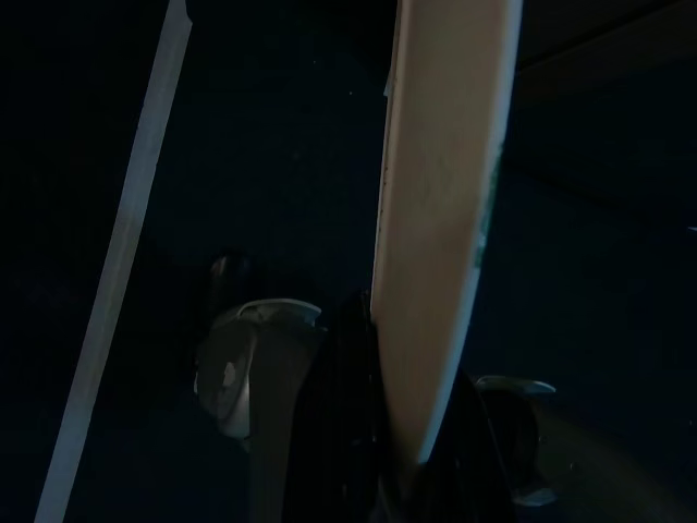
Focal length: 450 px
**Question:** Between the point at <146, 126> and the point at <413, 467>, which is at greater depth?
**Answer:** point at <146, 126>

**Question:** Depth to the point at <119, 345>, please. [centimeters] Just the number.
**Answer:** 57.2

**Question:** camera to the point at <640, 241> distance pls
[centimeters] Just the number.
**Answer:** 92.7

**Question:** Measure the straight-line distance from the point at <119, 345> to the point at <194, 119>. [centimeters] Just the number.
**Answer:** 31.1

